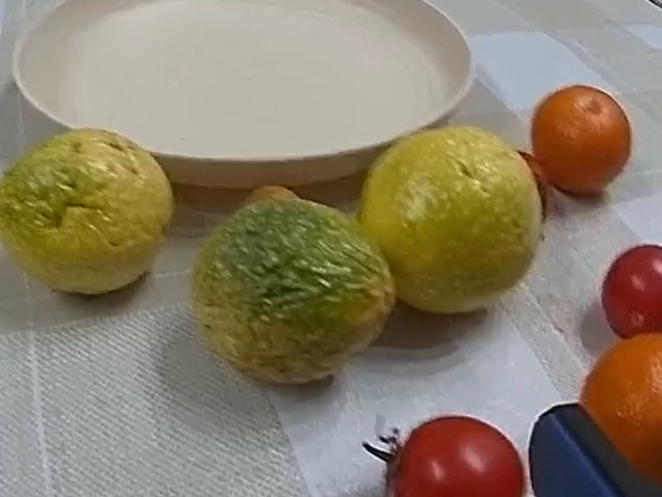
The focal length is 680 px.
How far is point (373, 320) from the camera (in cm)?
18.0
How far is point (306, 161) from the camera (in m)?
0.250
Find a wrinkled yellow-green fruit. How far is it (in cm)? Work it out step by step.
Pixel: (448, 200)
Edges: (412, 135), (498, 296)
Size in the image = sqrt((498 - 412)^2 + (296 - 135)^2) = 183 px
Actual size ≈ 5.8 cm
Depth = focal length * actual size / size in the image = 680 * 5.8 / 183 = 21.6 cm
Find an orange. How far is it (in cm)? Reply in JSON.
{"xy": [578, 125], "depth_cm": 26.6}
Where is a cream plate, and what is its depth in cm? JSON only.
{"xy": [252, 71], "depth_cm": 35.6}
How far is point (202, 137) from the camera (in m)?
0.305
